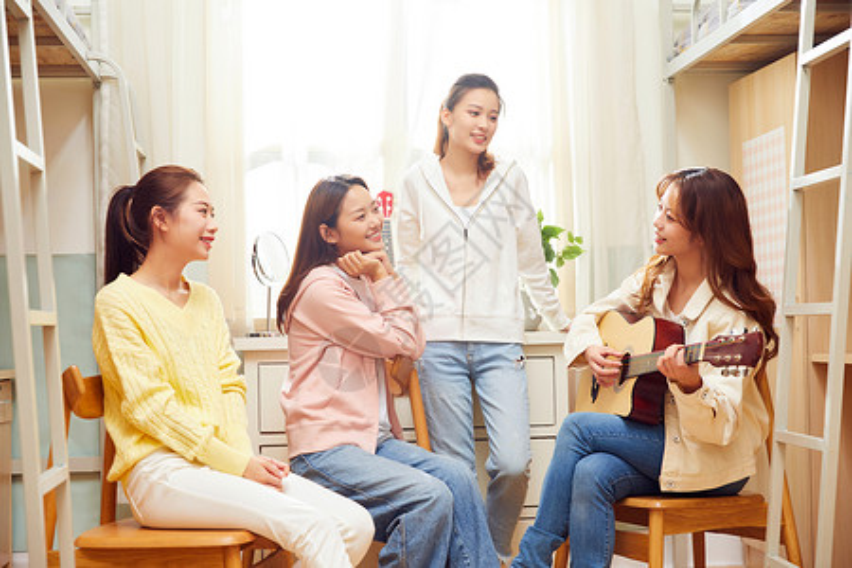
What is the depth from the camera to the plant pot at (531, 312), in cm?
278.1
